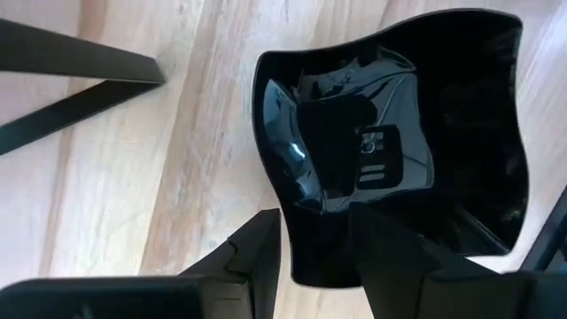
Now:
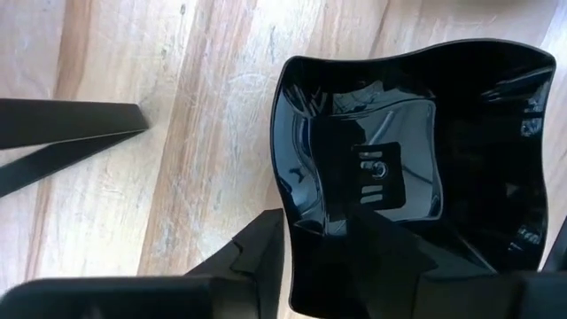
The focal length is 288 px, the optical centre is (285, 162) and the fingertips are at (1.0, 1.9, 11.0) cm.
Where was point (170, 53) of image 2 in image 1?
[187, 10]
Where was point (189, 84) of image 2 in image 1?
[205, 41]
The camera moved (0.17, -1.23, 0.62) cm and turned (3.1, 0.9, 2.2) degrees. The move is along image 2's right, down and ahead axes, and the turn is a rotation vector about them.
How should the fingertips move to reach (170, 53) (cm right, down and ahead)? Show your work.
In image 1: (187, 10)
Lens distortion: small
Without the rotation = (187, 10) rotated by (-3.1, -0.9, -2.2) degrees = (179, 32)
Parallax in y = 32 - 53 = -21 px
Pixels from centre = 32 - 162 = -130 px
Depth = (focal length × move down - pixels from centre × move ahead) / parallax = (288 × (-1.23) - (-130) × 0.62) / (-21) = (-354.24 - (-80.6)) / (-21) = -273.64 / (-21) = 13.0 cm
Right of the camera = (x - centre x) × depth / focal length = (170 - 285) × 13.0 / 288 = -5.2 cm
Down from the camera = (y - centre y) × depth / focal length = (53 - 162) × 13.0 / 288 = -4.9 cm
Offset = (right, down, depth) - fingertips = (-5.2, -4.9, 13.0) - (1.0, 1.9, 11.0) = (-6.2, -6.8, 2.0) cm
Between the fingers? no
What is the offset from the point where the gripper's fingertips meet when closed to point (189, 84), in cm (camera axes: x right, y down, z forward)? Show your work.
In image 1: (205, 41)
Lens distortion: small
Without the rotation = (205, 41) rotated by (-3.1, -0.9, -2.2) degrees = (198, 62)
Parallax in y = 62 - 84 = -22 px
Pixels from centre = 62 - 162 = -100 px
Depth = (focal length × move down - pixels from centre × move ahead) / parallax = (288 × (-1.23) - (-100) × 0.62) / (-22) = (-354.24 - (-62)) / (-22) = -292.24 / (-22) = 13.3 cm
Right of the camera = (x - centre x) × depth / focal length = (189 - 285) × 13.3 / 288 = -4.4 cm
Down from the camera = (y - centre y) × depth / focal length = (84 - 162) × 13.3 / 288 = -3.6 cm
Offset = (right, down, depth) - fingertips = (-4.4, -3.6, 13.3) - (1.0, 1.9, 11.0) = (-5.4, -5.5, 2.3) cm
Between the fingers? no
